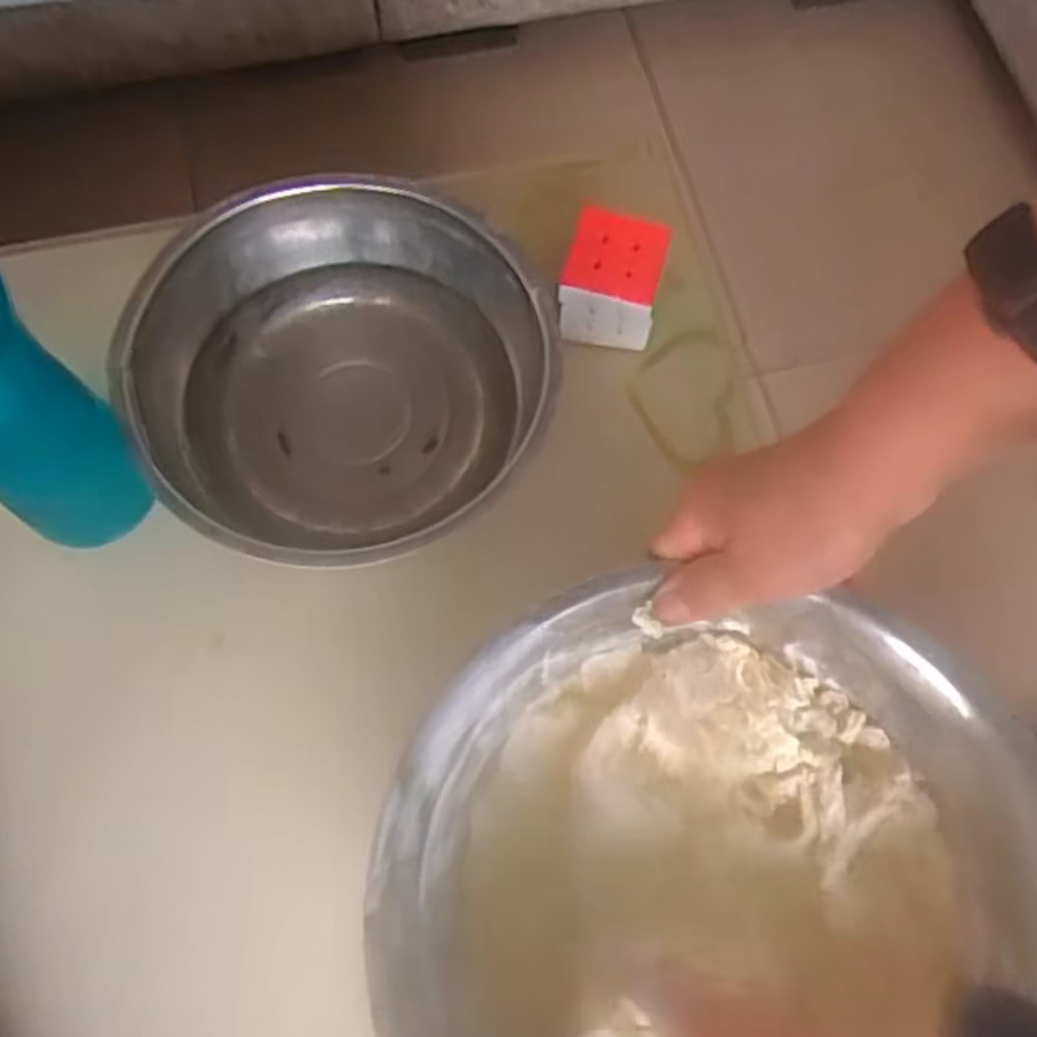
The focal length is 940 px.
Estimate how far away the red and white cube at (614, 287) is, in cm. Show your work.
Edges: (625, 213), (594, 346)
Actual span ≈ 8.1 cm
Span in pixels = √((625 − 594)² + (346 − 213)²) = 137 px
Distance = focal length × actual span / span in pixels = 940 × 8.1 / 137 = 55.6 cm
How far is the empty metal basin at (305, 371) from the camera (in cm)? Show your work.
Edges: (107, 368), (560, 368)
Actual span ≈ 24.9 cm
Span in pixels = 560 − 107 = 453 px
Distance = focal length × actual span / span in pixels = 940 × 24.9 / 453 = 51.7 cm
